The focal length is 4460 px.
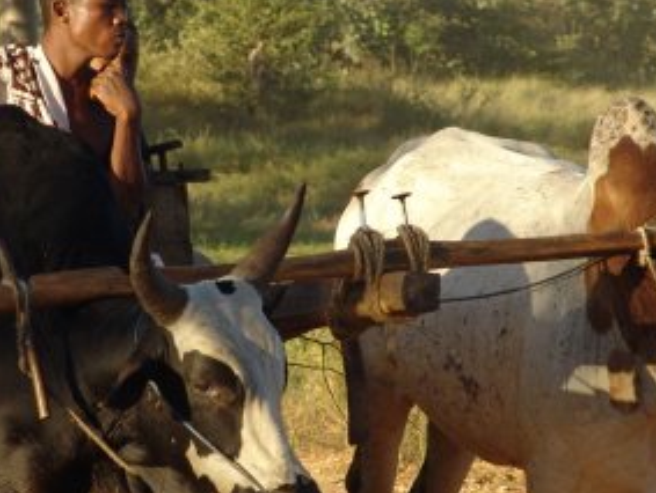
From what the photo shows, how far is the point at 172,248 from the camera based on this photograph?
39.1 feet

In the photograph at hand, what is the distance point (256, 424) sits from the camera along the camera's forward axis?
936 cm

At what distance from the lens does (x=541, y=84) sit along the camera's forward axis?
212 feet

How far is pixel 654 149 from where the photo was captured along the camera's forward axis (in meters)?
11.5

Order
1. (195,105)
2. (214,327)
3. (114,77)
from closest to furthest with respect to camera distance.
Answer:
1. (214,327)
2. (114,77)
3. (195,105)

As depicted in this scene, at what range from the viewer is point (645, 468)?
11253 millimetres

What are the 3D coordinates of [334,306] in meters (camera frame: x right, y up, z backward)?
(0.02, -0.14, -10.45)

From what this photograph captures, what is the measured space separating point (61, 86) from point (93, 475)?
2.00m

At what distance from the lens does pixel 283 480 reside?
9226 millimetres

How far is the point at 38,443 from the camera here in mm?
10109

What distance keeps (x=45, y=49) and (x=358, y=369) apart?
1.21 m

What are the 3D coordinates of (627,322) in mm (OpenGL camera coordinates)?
(749, -192, -11174)

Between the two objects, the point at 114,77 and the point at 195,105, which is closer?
the point at 114,77

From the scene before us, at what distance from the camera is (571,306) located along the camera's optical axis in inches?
452

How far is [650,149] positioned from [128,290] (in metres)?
2.27

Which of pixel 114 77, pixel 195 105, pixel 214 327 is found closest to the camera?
pixel 214 327

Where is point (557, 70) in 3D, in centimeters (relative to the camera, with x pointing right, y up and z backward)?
(369, 283, -7176)

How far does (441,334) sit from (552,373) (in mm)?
975

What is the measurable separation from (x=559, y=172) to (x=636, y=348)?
73.3 inches

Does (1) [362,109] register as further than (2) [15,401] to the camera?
Yes

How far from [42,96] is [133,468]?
222 centimetres

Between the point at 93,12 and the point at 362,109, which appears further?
the point at 362,109

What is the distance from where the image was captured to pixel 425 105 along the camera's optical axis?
55.6 metres
